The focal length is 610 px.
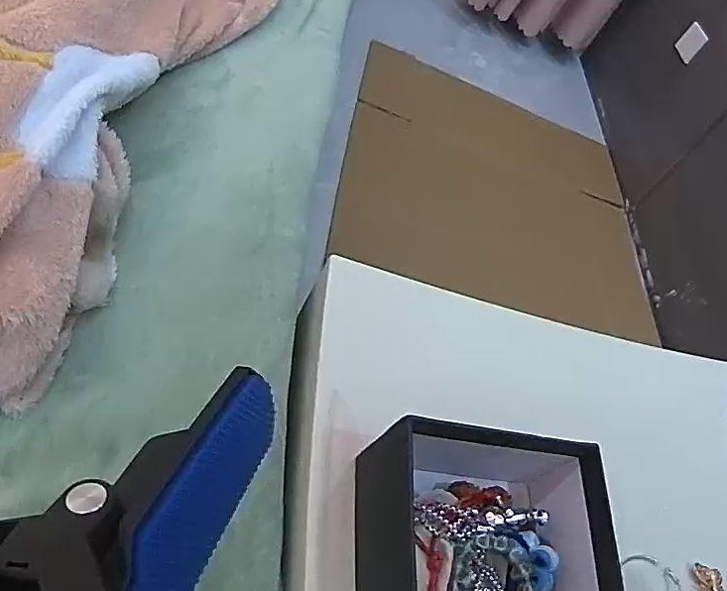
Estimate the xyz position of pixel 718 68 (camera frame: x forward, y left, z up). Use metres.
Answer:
(1.117, -0.778, 0.495)

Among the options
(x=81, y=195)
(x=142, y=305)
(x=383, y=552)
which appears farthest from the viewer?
(x=142, y=305)

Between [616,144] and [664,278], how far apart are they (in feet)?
1.506

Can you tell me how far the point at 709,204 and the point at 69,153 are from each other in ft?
3.837

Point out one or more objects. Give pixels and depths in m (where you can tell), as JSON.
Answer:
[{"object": "bed", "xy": [200, 264], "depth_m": 0.325}, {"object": "white table", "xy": [498, 363], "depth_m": 0.364}, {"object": "thin wire ring", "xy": [646, 576]}, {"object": "black box", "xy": [488, 546], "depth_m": 0.254}]

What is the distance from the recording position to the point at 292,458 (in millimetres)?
302

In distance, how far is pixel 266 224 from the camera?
1.182 feet

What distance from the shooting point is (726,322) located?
0.972 m

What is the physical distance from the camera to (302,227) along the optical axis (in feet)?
1.243

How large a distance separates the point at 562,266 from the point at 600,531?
954mm

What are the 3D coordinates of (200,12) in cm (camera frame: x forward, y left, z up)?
(40.4, 12.8, 19.9)

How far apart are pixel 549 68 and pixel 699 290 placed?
880mm

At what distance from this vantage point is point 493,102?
138.9cm

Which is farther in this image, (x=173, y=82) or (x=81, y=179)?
(x=173, y=82)

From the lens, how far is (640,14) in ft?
4.814

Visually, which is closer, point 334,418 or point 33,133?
point 33,133

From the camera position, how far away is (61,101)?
0.255 metres

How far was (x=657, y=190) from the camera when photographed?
1253 mm
